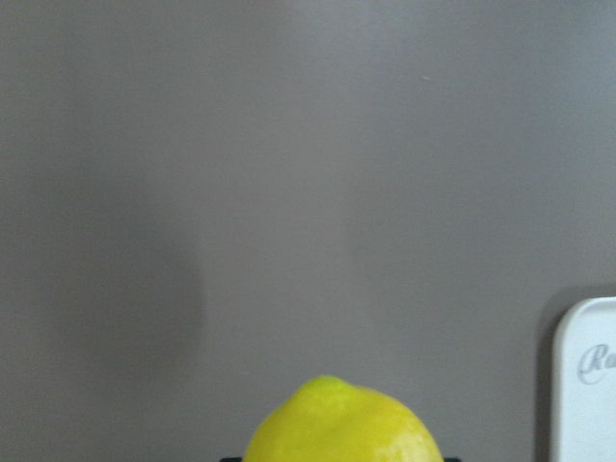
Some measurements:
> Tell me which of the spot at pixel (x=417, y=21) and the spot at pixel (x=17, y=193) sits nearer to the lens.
the spot at pixel (x=17, y=193)
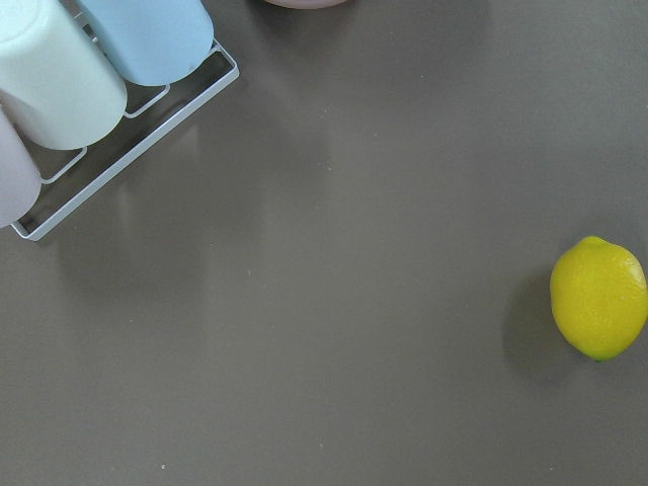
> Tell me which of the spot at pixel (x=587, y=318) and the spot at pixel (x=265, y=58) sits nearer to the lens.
the spot at pixel (x=587, y=318)
